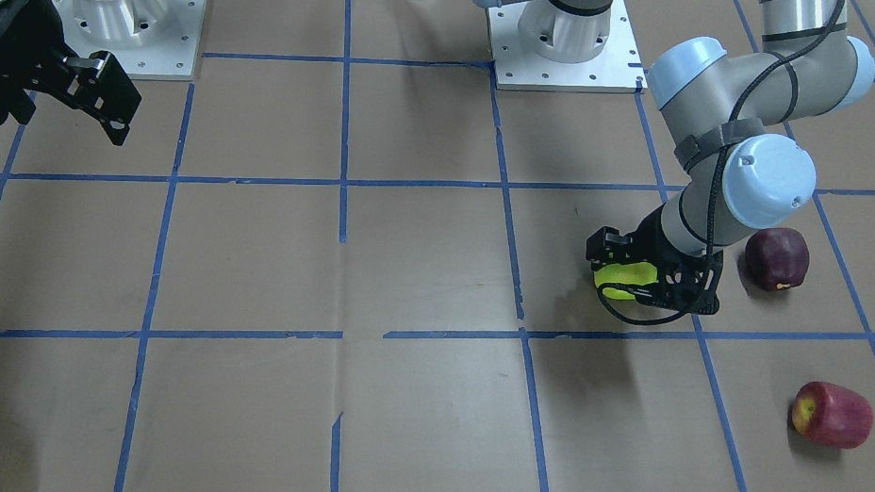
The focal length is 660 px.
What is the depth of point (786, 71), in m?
0.63
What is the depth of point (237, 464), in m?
0.77
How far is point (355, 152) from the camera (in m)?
1.00
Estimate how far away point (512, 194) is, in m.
0.98
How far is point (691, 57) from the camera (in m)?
0.63
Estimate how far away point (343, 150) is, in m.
0.99
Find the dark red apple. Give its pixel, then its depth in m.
(775, 257), 0.871 m
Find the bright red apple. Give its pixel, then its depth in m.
(831, 414), 0.762 m
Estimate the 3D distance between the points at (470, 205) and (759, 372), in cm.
43.9
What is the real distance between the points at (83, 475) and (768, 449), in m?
0.81
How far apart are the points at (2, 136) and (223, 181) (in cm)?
34.4
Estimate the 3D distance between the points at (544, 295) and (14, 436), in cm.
68.0
